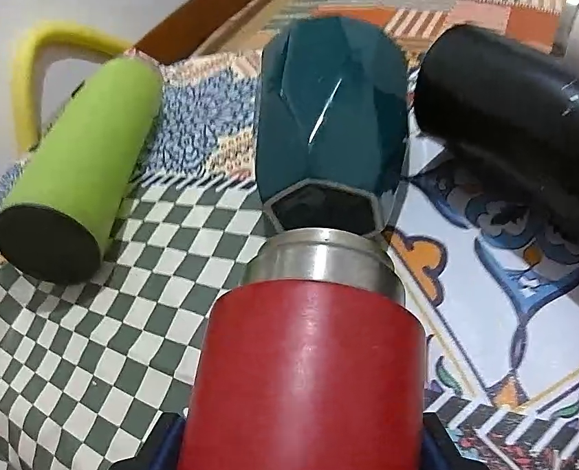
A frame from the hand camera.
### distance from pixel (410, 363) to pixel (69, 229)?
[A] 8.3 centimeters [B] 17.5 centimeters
B

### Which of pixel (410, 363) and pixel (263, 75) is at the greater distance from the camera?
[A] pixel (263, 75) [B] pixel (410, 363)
A

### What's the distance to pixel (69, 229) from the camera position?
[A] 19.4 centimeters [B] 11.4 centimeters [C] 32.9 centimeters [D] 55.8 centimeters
A

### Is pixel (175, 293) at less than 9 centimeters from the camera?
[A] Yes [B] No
B

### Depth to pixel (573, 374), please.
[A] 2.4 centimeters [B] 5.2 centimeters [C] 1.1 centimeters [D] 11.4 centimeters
D

